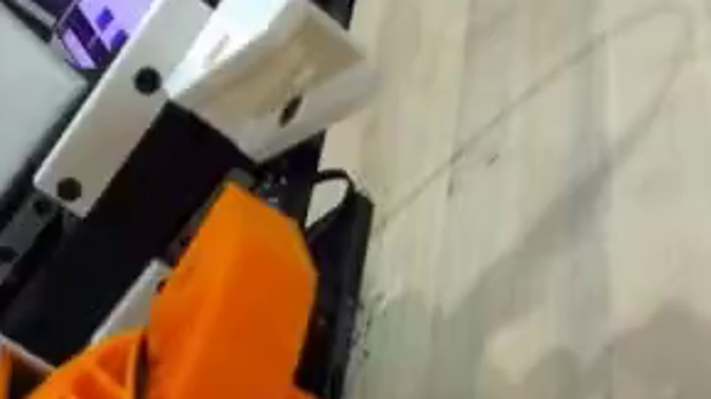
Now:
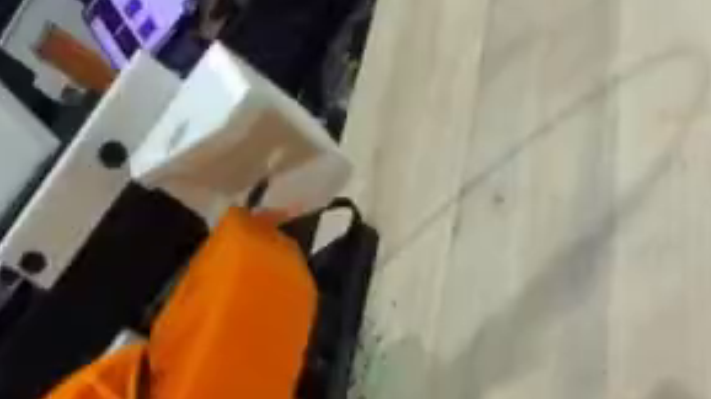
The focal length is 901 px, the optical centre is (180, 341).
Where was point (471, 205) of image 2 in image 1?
[464, 166]
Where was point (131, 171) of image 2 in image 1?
[168, 92]
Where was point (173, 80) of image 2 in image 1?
[204, 8]
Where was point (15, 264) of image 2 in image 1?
[51, 192]
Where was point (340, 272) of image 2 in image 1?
[338, 238]
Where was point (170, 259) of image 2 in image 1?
[201, 189]
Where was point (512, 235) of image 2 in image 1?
[508, 189]
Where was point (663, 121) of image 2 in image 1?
[649, 72]
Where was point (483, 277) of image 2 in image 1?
[481, 230]
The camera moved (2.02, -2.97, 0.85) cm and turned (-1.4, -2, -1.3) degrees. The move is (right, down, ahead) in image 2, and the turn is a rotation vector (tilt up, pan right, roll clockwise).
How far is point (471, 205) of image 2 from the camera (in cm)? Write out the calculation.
In image 1: (464, 166)
Lens distortion: small
Corrected for the turn = (464, 166) rotated by (1.4, 2, 1.3) degrees = (505, 148)
Disparity in y = 148 − 205 = -57 px
Pixels from centre = 148 − 341 = -193 px
Depth = (focal length × move down − pixels from centre × move ahead) / disparity = (901 × (-2.97) − (-193) × 0.85) / (-57) = (-2675.97 − (-164.05)) / (-57) = -2511.92 / (-57) = 44.1 cm
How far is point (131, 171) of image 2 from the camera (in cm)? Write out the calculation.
In image 1: (168, 92)
Lens distortion: small
Corrected for the turn = (168, 92) rotated by (1.4, 2, 1.3) degrees = (205, 68)
Disparity in y = 68 − 171 = -103 px
Pixels from centre = 68 − 341 = -273 px
Depth = (focal length × move down − pixels from centre × move ahead) / disparity = (901 × (-2.97) − (-273) × 0.85) / (-103) = (-2675.97 − (-232.05)) / (-103) = -2443.92 / (-103) = 23.7 cm
